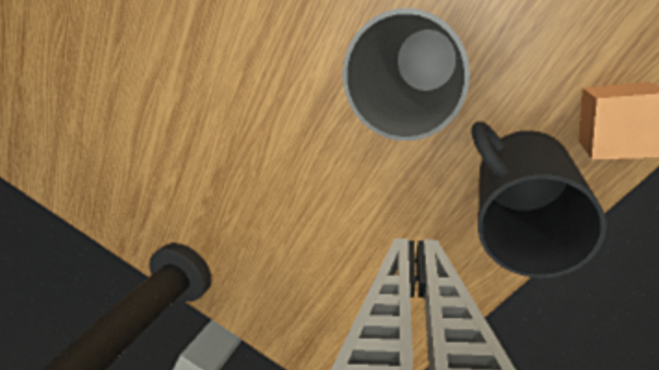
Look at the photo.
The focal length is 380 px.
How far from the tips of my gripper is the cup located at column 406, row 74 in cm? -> That's about 25.9 centimetres.
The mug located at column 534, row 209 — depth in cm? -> The depth is 36.8 centimetres.
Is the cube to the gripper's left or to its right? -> Right!
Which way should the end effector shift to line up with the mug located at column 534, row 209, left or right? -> Right, as far as I can tell.
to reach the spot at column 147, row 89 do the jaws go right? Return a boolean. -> False
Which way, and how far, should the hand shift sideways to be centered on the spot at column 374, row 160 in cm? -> For the spot at column 374, row 160: 2.1 centimetres left.
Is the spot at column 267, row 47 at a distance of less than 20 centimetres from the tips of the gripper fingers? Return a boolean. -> False
